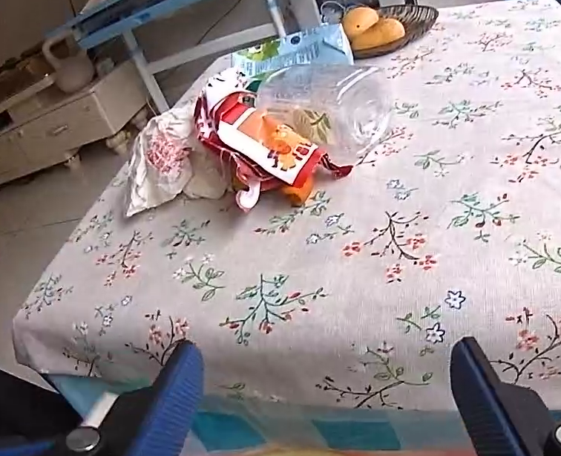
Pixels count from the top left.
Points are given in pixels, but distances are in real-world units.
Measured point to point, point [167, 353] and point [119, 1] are 1.310 m apart.
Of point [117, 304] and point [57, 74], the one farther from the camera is point [57, 74].
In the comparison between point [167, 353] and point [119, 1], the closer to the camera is point [167, 353].
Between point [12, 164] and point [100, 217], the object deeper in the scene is point [12, 164].
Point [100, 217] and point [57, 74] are 1.522 m apart.
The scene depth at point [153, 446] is 0.081 m.
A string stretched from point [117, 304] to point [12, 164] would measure 2.096 m.
